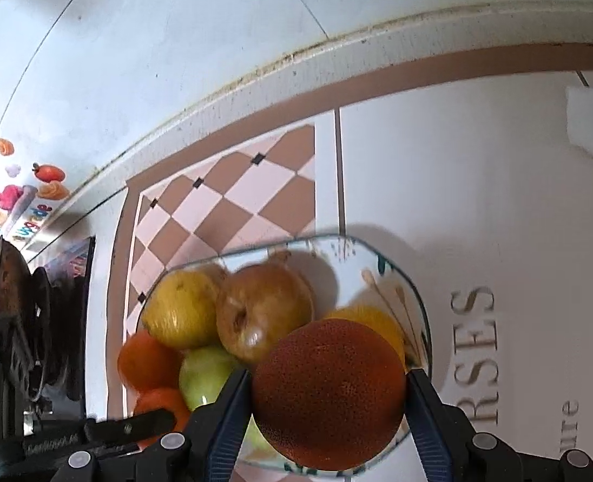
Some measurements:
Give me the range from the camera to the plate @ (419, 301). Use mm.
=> 177 millimeters.
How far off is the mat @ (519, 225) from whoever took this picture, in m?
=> 0.185 meters.
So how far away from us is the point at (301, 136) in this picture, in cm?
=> 30.4 centimeters.
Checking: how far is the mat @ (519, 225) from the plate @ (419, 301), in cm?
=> 9.1 centimeters.
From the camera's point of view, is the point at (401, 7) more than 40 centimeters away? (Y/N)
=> N.
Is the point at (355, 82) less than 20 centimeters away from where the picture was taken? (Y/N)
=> N.
